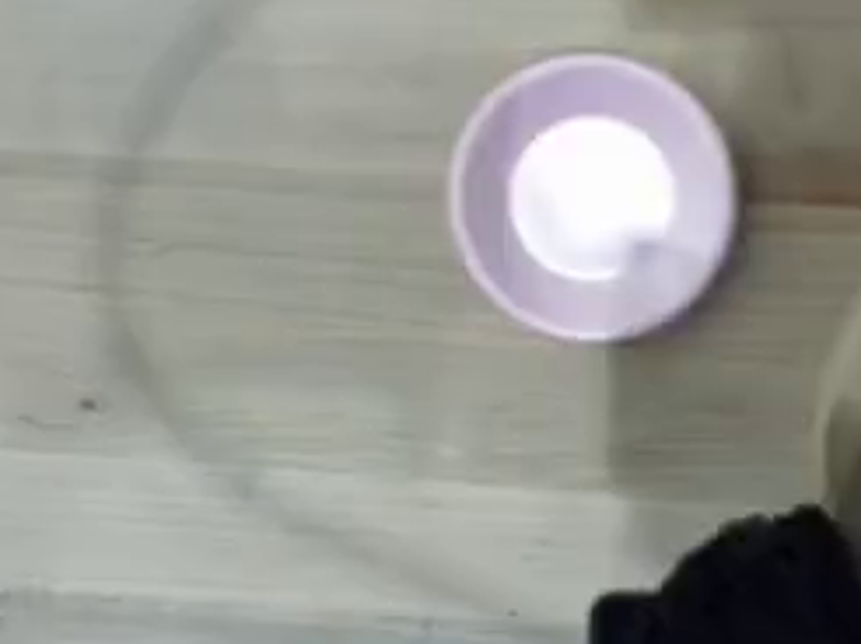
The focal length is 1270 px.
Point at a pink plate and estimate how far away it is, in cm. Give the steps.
Position in the image: (589, 155)
Edge pixels: (593, 57), (593, 341)
Size in pixels = 341 - 57 = 284 px
Physical size ≈ 7.8 cm
Distance = focal length * physical size / size in pixels = 1270 * 7.8 / 284 = 34.9 cm
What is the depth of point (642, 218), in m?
0.358
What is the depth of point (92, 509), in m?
0.399
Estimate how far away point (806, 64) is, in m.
0.351
